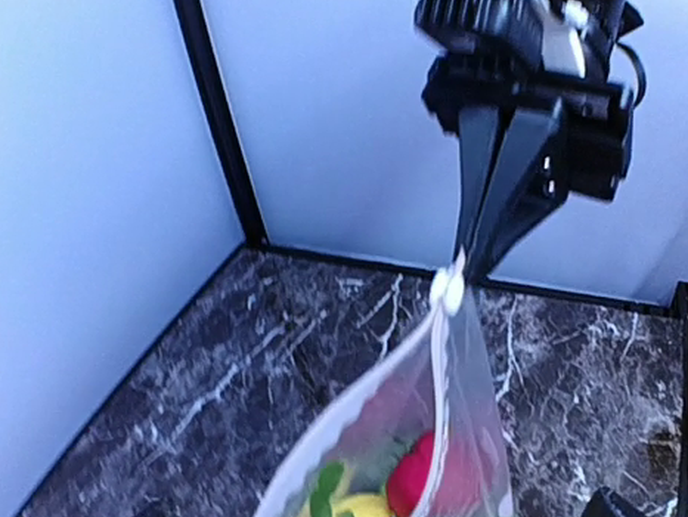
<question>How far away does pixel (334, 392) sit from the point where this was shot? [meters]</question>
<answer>0.600</answer>
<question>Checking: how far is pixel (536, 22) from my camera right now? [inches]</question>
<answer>6.3</answer>
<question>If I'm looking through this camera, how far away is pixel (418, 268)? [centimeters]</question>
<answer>81.7</answer>
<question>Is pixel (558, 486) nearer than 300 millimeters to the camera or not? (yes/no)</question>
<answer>no</answer>
